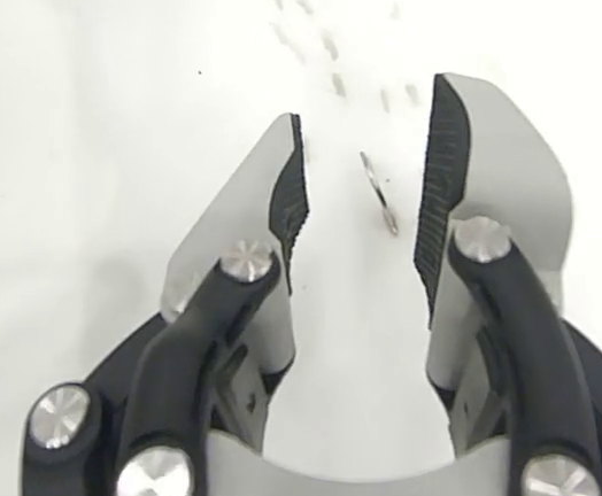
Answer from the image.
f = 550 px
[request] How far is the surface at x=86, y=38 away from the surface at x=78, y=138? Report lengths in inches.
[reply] I get 1.3 inches.
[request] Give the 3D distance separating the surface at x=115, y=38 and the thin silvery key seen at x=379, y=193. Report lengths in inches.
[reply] That's roughly 4.0 inches.
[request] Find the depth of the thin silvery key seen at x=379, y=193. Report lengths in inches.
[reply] Its depth is about 6.9 inches.
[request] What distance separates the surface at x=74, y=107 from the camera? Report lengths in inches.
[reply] Around 7.0 inches.
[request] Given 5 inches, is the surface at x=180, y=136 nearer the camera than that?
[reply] No
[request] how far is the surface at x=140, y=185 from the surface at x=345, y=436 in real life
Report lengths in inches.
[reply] They're about 3.9 inches apart.
